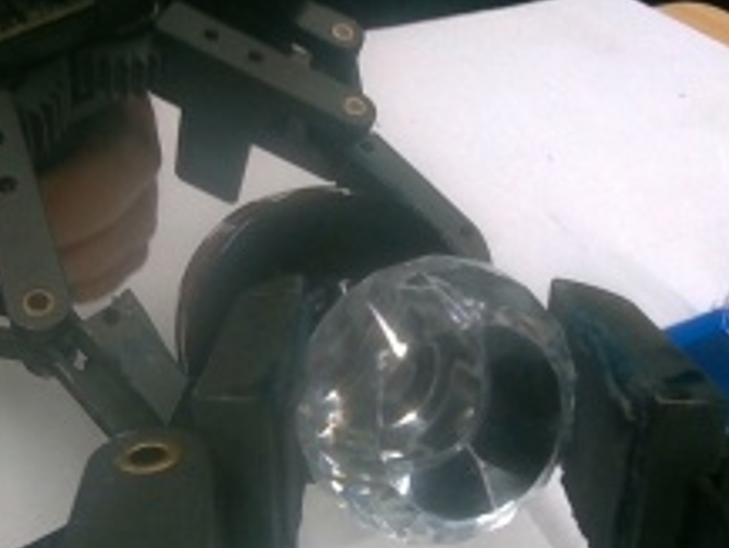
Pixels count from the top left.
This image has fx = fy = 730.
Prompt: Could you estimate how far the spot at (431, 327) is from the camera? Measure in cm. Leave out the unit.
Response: 8.4

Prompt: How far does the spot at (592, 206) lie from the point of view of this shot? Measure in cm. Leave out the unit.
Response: 35.0

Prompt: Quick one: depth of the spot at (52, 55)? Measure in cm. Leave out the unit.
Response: 14.0

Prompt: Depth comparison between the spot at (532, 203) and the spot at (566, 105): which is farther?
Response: spot at (566, 105)

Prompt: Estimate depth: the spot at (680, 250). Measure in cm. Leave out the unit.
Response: 32.4

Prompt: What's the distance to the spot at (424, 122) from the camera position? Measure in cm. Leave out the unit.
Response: 41.3

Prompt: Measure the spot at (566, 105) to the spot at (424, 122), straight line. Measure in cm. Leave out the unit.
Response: 8.7

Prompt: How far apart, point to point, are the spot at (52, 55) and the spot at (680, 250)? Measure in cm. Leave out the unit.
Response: 27.3

